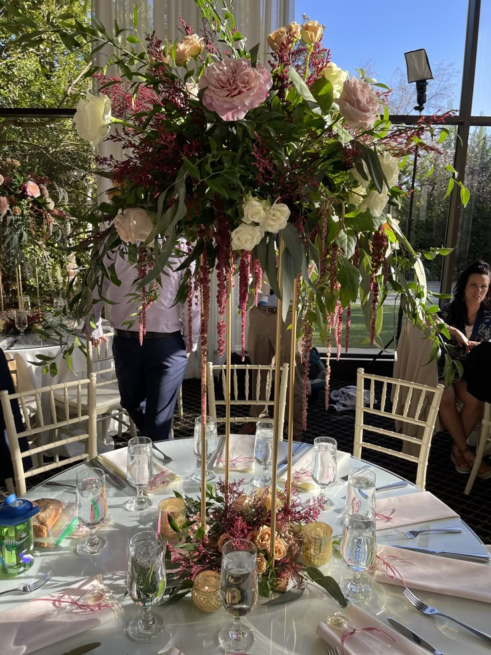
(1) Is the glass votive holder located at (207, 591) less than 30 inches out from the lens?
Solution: No
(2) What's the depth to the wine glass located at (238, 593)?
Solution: 124.3 centimetres
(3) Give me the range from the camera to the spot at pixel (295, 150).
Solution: 124.2 centimetres
